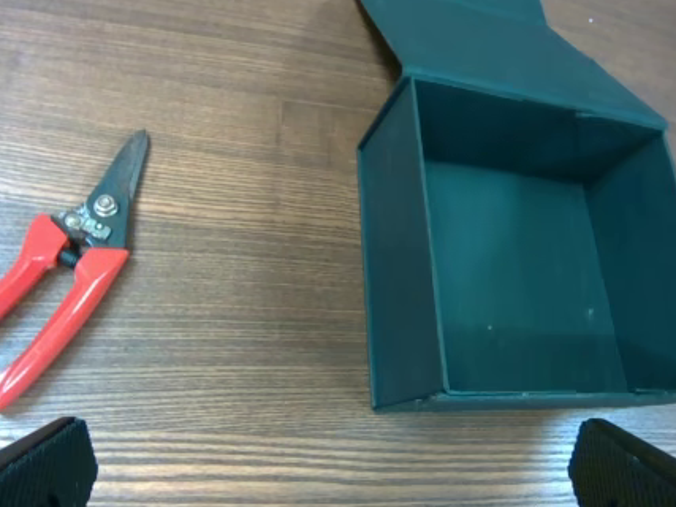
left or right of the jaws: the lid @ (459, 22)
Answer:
Right, judging by the image.
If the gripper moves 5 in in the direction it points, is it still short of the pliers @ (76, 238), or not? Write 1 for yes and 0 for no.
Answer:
1
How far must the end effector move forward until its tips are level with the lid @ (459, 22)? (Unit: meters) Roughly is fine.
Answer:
Roughly 0.37 m ahead of the tips.
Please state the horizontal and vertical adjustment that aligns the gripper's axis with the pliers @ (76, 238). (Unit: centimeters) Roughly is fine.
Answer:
It's 14 cm to the left and 4 cm down in the gripper's frame.
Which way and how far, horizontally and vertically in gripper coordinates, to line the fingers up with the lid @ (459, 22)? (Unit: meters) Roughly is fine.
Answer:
The sideways and vertical offset from the gripper's axis to the lid @ (459, 22) is 0.10 m to the right and 0.06 m up.
